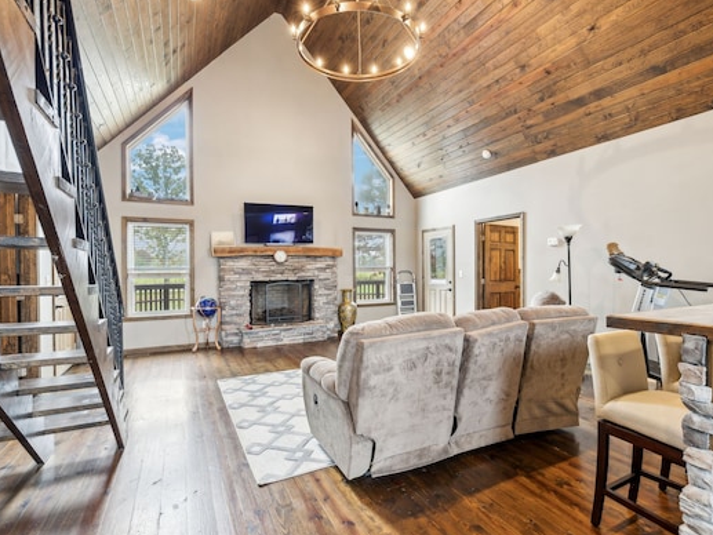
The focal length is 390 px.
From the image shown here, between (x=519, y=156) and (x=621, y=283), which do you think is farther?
(x=519, y=156)

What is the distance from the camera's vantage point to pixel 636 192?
429cm

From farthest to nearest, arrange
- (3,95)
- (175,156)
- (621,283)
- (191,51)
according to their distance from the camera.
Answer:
(175,156)
(191,51)
(621,283)
(3,95)

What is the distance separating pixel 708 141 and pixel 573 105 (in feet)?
4.57

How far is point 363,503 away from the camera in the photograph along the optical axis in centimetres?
220

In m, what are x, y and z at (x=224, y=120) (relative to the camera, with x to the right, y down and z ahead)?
(-2.22, -2.49, 6.68)

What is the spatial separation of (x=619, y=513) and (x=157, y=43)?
18.8 feet

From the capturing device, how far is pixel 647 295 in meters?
3.71

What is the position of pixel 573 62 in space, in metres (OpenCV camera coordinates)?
(2.35, -2.21, 4.01)

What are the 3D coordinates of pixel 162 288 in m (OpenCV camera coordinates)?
(-3.07, 0.34, 6.36)

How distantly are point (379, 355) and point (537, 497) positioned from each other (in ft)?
4.03

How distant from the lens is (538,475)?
2.39 metres

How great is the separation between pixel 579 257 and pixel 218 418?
4680 mm

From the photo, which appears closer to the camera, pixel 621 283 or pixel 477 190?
pixel 621 283

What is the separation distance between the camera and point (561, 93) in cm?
436

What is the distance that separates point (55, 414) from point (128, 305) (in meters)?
3.67

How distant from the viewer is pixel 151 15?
12.5 ft

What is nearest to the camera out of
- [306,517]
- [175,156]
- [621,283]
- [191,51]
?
[306,517]

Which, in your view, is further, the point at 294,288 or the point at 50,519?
the point at 294,288

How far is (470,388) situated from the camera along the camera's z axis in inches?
98.4

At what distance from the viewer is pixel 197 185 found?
653 cm

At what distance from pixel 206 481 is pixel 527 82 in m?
5.09

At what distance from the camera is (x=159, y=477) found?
100 inches
